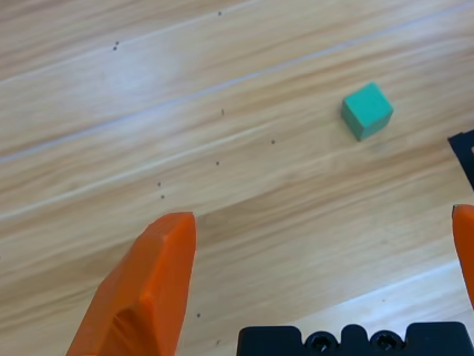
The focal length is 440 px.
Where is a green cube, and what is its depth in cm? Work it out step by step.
Location: (368, 110)
Endpoints: (346, 124), (385, 98)
Apparent size = √((385 - 346)² + (124 - 98)²) = 47 px
True size ≈ 5.2 cm
Distance from the camera = focal length × true size / apparent size = 440 × 5.2 / 47 = 48.7 cm
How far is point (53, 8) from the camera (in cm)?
55.0
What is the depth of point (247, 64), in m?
0.524
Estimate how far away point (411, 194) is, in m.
0.480
